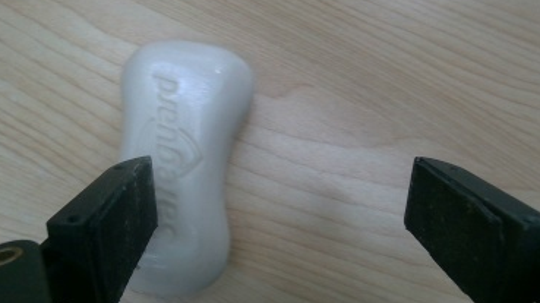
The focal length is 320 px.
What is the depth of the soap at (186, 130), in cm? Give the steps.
Real span ≈ 9.1 cm
Opposite edges: (183, 293), (188, 42)
Span in the image = √((188 - 183)² + (293 - 42)²) = 251 px
Distance = focal length · real span / span in the image = 320 · 9.1 / 251 = 11.6 cm
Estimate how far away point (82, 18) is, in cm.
14.6
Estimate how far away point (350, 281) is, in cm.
13.0
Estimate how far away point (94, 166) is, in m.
0.135
